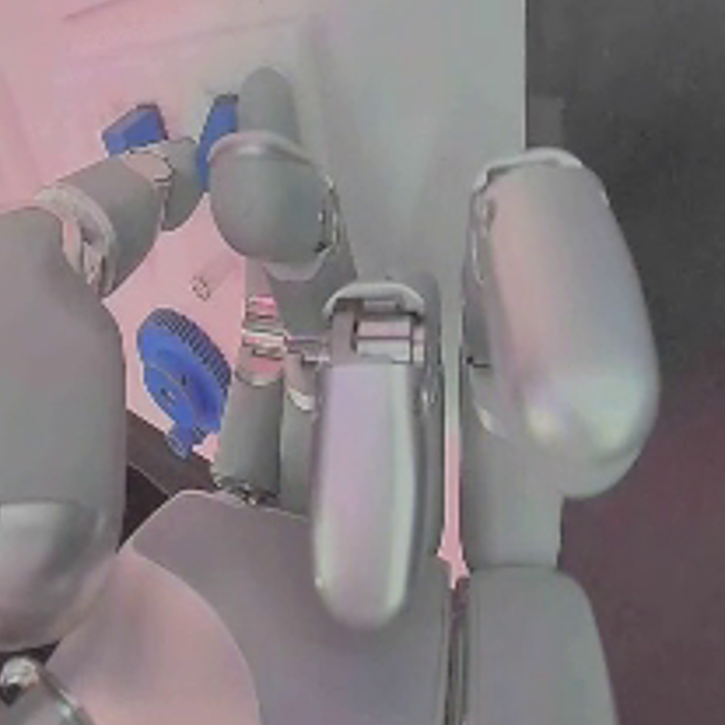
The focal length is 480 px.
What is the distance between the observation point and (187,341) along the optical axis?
206 millimetres

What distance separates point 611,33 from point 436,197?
5.3 centimetres

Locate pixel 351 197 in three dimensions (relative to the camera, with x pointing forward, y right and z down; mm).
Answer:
(132, -2, -37)

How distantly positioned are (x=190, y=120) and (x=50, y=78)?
3.46 inches

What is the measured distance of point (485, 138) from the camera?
108 mm

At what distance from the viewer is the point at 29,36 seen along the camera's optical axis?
142 mm

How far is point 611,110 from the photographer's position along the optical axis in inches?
3.91

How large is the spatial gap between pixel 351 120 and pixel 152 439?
333 millimetres

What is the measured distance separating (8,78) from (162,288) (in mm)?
116

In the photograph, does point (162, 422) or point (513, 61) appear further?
point (162, 422)

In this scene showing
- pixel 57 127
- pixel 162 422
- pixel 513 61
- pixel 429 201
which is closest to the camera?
pixel 513 61

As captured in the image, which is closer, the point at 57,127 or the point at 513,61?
the point at 513,61

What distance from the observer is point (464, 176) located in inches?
4.54

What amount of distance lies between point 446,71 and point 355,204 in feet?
0.14

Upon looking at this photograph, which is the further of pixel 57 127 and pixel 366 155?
pixel 57 127

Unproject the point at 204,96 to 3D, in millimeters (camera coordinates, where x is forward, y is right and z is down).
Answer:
(121, -43, -61)

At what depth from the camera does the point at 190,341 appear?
207 millimetres

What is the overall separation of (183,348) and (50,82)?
11.4 cm

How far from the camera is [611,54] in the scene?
0.304ft

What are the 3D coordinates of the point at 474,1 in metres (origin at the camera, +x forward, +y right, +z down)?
(0.090, 0.027, -0.058)

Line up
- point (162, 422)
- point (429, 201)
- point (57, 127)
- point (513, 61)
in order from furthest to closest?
point (162, 422)
point (57, 127)
point (429, 201)
point (513, 61)

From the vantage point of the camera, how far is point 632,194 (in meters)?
0.11

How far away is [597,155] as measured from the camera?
106mm
